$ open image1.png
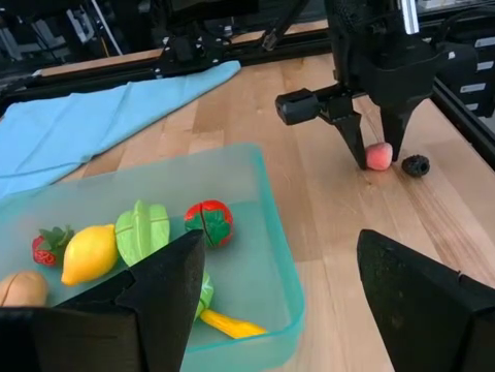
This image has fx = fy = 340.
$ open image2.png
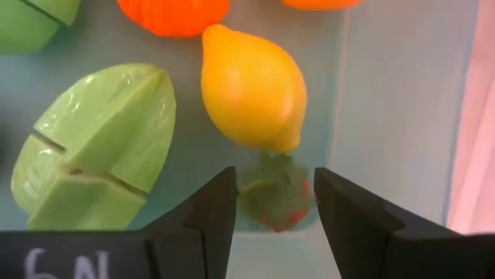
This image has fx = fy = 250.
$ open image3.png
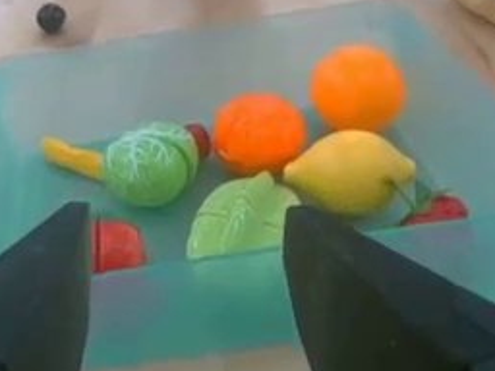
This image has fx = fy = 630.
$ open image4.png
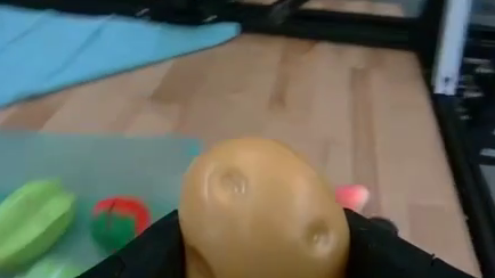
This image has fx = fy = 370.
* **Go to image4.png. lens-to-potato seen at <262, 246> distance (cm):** 7.7
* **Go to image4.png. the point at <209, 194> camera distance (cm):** 7.9
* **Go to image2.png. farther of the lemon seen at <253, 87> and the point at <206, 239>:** lemon seen at <253, 87>
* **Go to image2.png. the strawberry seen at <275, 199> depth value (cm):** 12.6
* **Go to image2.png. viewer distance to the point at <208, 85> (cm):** 10.9
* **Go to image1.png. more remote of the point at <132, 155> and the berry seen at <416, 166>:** point at <132, 155>
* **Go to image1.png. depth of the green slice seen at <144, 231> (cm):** 29.1
